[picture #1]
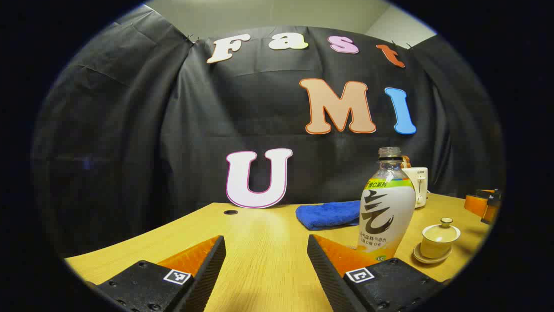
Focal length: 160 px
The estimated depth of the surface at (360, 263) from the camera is 75 mm.
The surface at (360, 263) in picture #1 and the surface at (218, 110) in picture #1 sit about 874 mm from each other.
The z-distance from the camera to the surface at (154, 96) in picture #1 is 586 mm.
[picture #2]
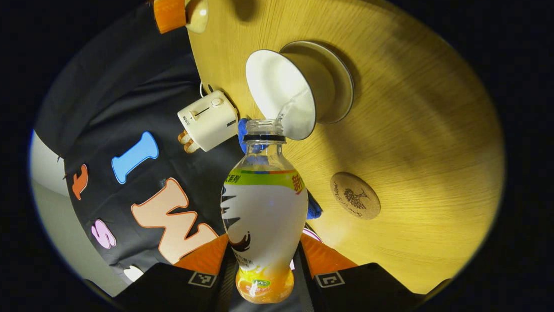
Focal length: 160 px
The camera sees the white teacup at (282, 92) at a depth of 165 mm.
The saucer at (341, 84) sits 132 mm from the camera.
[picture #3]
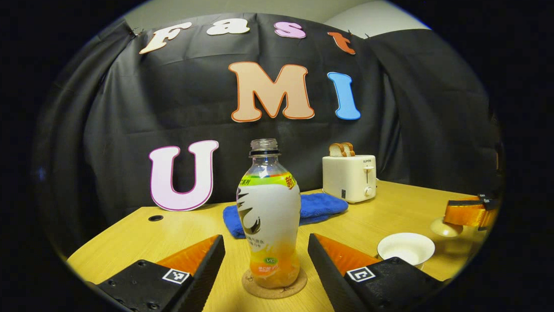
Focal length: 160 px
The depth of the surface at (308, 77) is 713 mm.
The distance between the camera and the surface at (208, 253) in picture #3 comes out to 94 mm.
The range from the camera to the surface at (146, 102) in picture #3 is 519 mm.
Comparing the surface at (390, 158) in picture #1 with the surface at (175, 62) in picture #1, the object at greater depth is the surface at (175, 62) in picture #1.
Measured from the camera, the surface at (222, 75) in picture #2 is 401 mm away.
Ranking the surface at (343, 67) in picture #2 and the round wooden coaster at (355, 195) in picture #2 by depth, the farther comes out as the round wooden coaster at (355, 195) in picture #2.
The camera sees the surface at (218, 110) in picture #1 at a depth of 783 mm.
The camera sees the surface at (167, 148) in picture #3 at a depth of 565 mm.
